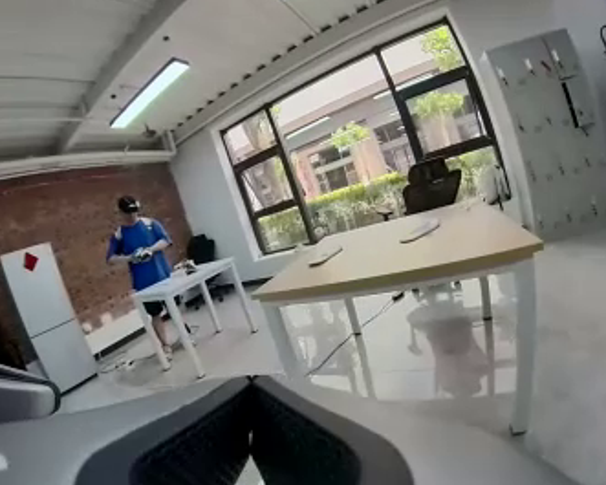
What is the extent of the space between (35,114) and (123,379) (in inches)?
110.48

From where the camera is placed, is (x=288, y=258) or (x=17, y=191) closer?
(x=17, y=191)

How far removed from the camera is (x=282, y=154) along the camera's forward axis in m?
3.76

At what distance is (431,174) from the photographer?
1946 mm

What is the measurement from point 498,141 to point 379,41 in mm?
1769

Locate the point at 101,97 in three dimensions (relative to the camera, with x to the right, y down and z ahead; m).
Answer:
(-1.850, -1.385, 1.974)

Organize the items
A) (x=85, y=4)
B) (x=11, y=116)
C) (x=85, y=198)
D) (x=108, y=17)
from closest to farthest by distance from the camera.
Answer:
(x=85, y=4) → (x=108, y=17) → (x=11, y=116) → (x=85, y=198)

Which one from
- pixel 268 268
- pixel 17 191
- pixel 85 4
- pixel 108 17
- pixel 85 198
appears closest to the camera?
pixel 85 4

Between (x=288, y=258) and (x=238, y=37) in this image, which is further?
(x=288, y=258)

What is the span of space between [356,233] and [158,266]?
73.63 inches

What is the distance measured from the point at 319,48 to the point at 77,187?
351.2 centimetres

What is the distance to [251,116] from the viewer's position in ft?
12.64

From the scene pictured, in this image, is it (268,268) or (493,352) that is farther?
(268,268)

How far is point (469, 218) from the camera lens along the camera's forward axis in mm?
1133

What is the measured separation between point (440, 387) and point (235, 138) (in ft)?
13.33

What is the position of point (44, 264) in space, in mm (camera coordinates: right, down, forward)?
(-2418, 224, 1916)

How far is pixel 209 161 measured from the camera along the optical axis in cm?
398.3

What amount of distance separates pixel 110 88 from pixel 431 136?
11.412ft

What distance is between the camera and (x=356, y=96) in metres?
3.31

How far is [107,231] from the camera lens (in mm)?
3111

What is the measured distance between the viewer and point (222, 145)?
3.99 metres

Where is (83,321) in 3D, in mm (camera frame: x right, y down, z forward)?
(-2601, 978, 2600)

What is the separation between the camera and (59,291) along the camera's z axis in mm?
2006
